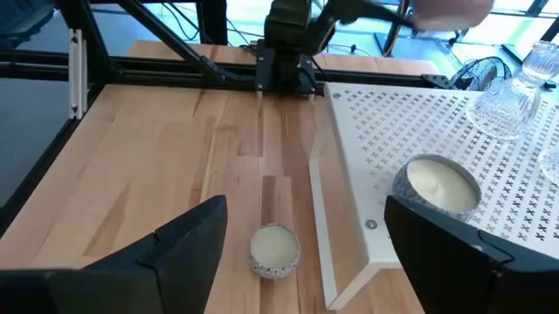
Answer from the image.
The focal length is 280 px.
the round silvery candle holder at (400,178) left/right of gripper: right
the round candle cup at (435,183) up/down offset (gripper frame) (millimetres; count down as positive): 39
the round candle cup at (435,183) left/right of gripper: right
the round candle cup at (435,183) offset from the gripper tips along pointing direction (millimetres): 100
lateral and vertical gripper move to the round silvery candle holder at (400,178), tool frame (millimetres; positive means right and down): 81, 40
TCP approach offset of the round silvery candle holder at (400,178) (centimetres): 11
